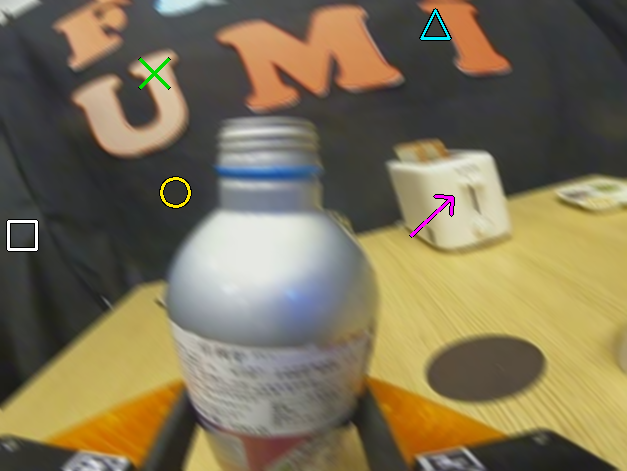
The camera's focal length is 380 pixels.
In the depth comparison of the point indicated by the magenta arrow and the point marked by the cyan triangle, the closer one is the point indicated by the magenta arrow.
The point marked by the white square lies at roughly seventy-three centimetres from the camera.
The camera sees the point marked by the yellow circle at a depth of seventy-nine centimetres.
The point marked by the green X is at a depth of seventy centimetres.
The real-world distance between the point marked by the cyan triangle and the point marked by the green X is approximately sixty-one centimetres.
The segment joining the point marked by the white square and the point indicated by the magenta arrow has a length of ninety-four centimetres.
